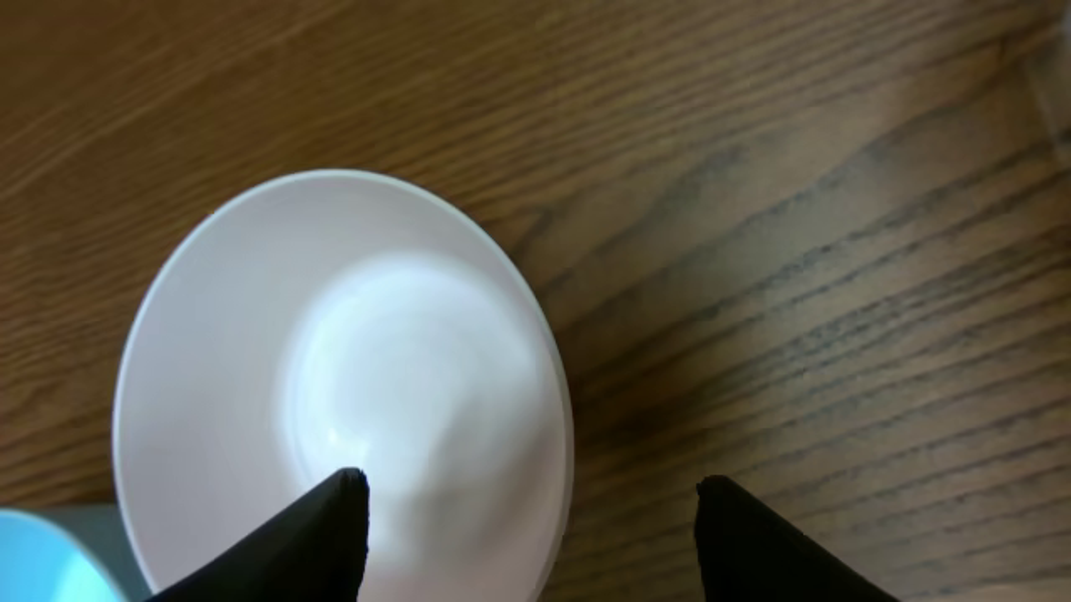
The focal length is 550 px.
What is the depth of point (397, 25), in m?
0.180
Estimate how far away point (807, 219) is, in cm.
14.1
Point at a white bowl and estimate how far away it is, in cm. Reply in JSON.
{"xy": [340, 343], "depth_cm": 17.4}
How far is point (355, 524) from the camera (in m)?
0.089
